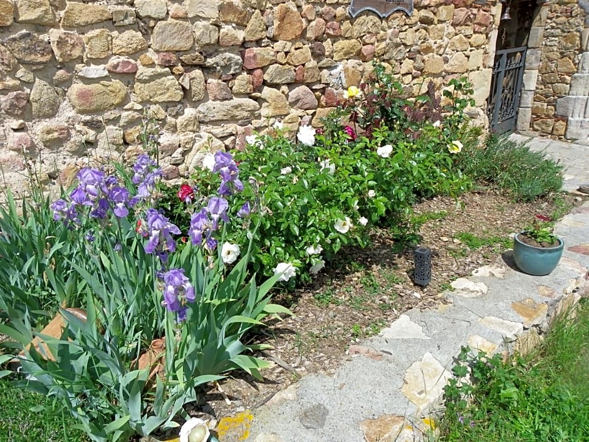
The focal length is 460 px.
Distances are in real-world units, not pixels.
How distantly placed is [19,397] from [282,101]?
2.90 meters

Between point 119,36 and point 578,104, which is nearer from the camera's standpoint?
point 119,36

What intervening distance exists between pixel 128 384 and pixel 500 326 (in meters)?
2.08

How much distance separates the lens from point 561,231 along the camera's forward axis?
13.5 feet

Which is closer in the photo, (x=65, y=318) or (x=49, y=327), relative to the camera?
(x=65, y=318)

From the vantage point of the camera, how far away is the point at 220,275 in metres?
2.18

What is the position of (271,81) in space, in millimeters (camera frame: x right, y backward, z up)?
(-195, -3857, 1156)

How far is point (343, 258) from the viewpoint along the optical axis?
3.40m

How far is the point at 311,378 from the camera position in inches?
91.0

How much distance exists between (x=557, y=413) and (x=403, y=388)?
0.77 meters

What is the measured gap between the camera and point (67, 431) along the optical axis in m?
1.85

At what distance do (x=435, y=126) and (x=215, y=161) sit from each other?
9.98ft

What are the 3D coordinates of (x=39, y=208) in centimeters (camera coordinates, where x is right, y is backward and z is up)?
(-150, -272, 7)

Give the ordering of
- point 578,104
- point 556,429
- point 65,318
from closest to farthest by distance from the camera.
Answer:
point 65,318 → point 556,429 → point 578,104

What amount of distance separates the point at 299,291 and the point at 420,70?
3.32m

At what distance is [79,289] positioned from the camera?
2311 mm

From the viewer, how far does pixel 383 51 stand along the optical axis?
4.66 m

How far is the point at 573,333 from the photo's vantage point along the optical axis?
2.91m

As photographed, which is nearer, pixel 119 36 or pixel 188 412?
pixel 188 412

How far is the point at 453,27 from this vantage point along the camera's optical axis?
5.35 m

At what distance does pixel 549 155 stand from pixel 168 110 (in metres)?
5.54

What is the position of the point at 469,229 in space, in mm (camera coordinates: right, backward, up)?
(1552, -4113, -78)

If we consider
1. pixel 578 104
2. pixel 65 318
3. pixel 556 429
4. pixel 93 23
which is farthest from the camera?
pixel 578 104
